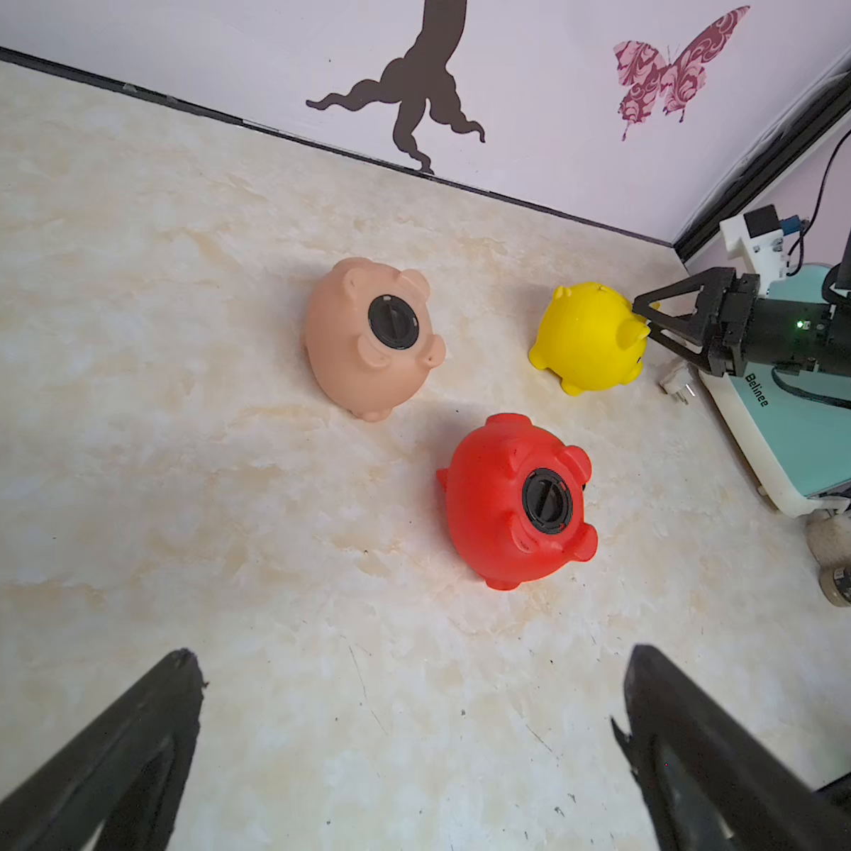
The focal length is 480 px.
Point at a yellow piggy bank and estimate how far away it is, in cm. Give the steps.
Pixel: (589, 341)
Edge pixels: (541, 322), (641, 361)
Apparent size = √((641 − 541)² + (361 − 322)²) = 107 px
Physical size ≈ 10.7 cm
Depth = focal length × physical size / apparent size = 480 × 10.7 / 107 = 48.0 cm
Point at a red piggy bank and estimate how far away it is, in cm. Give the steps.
Pixel: (513, 480)
Edge pixels: (447, 524), (591, 468)
Apparent size = √((591 − 447)² + (524 − 468)²) = 155 px
Physical size ≈ 11.4 cm
Depth = focal length × physical size / apparent size = 480 × 11.4 / 155 = 35.3 cm
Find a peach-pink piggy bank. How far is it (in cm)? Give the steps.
Pixel: (371, 344)
Edge pixels: (323, 389), (421, 274)
Apparent size = √((421 − 323)² + (389 − 274)²) = 151 px
Physical size ≈ 11.6 cm
Depth = focal length × physical size / apparent size = 480 × 11.6 / 151 = 36.9 cm
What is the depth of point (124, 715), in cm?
7.4
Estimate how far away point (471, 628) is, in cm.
36.6
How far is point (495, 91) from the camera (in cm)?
63.5
